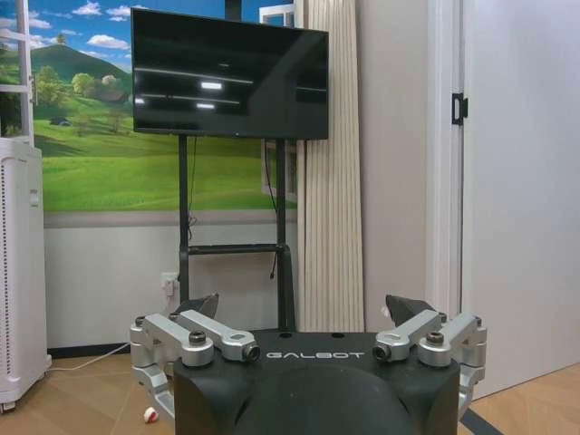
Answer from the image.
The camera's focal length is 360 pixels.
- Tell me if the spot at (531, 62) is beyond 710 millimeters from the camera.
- Yes
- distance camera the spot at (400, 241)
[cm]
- 169 centimeters
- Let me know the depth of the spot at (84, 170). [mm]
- 1842 millimeters
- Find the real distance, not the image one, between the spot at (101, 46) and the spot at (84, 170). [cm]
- 65 centimeters
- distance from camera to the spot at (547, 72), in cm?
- 159 centimeters
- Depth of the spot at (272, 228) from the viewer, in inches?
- 81 inches
